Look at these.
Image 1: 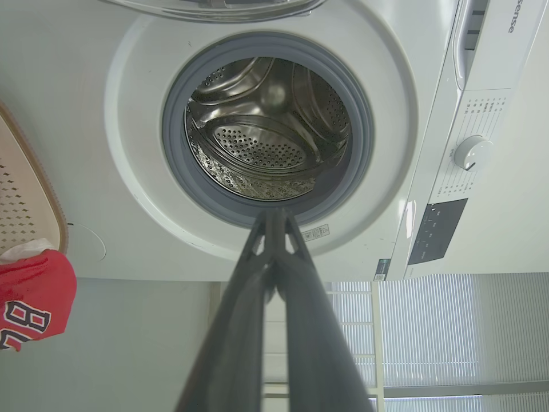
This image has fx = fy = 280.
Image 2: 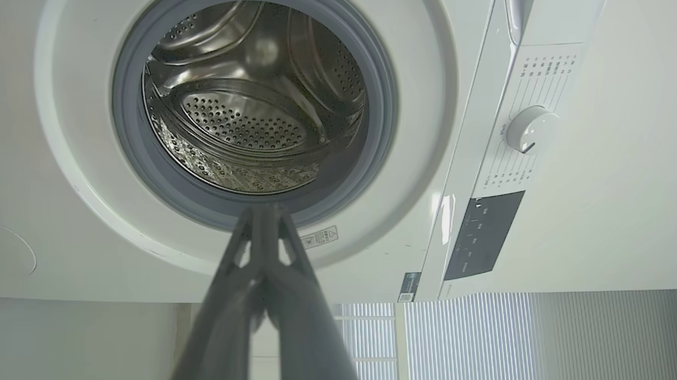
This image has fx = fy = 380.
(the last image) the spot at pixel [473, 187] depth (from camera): 53.5 cm
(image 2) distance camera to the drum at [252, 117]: 50.4 cm
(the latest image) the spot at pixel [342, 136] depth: 49.6 cm
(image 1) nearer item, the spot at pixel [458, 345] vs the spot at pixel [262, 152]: the spot at pixel [262, 152]
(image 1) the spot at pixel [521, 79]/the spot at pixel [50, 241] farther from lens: the spot at pixel [50, 241]
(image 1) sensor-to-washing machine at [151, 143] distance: 47.0 cm
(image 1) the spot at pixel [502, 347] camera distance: 180.9 cm
